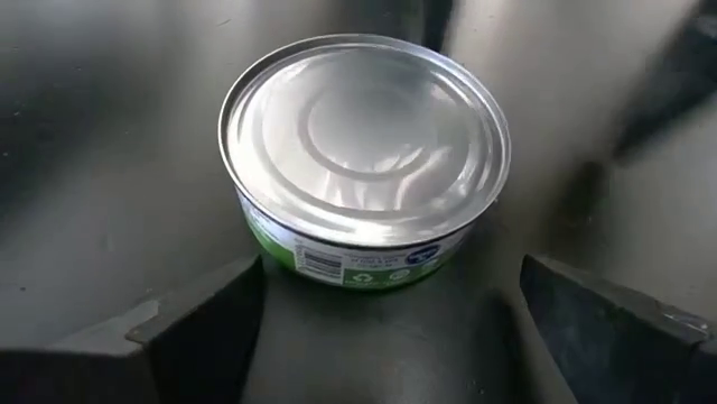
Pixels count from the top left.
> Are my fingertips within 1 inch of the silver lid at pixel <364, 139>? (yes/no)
no
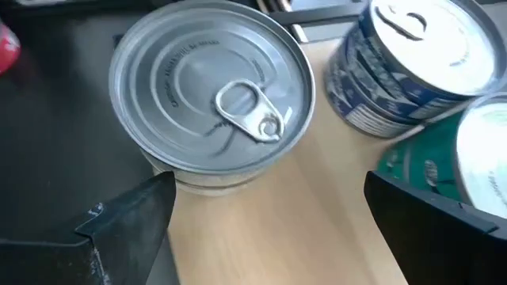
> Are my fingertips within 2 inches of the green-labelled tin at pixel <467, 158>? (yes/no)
no
